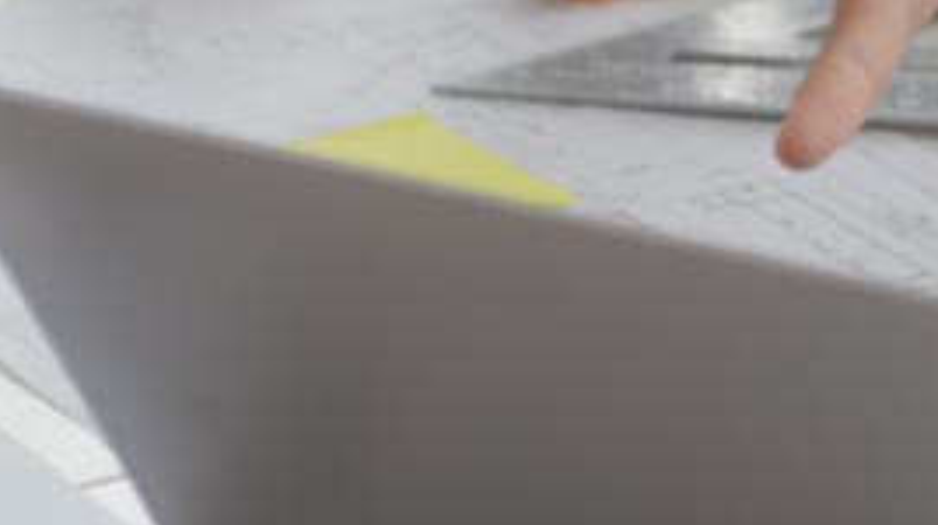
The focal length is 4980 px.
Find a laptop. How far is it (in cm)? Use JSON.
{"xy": [782, 467], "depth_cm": 98.8}
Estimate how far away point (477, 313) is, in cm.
98.7
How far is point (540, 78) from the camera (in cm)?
130.2
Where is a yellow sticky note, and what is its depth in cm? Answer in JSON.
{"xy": [435, 159], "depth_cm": 125.1}
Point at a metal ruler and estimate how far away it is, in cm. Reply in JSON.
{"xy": [922, 85], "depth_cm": 130.9}
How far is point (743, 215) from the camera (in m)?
1.234
